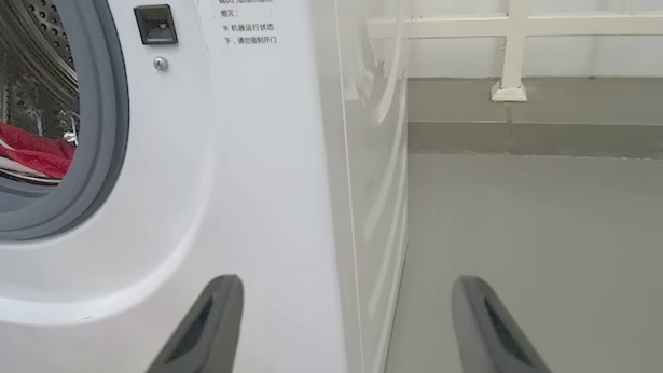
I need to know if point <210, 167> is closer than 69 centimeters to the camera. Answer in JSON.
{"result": true}
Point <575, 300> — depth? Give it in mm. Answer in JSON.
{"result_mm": 688}
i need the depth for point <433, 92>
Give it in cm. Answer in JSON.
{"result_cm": 113.8}
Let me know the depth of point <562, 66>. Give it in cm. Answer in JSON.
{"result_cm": 113.6}
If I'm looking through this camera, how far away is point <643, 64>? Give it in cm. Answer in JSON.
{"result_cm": 109.9}
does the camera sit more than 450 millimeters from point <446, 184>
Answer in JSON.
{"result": true}
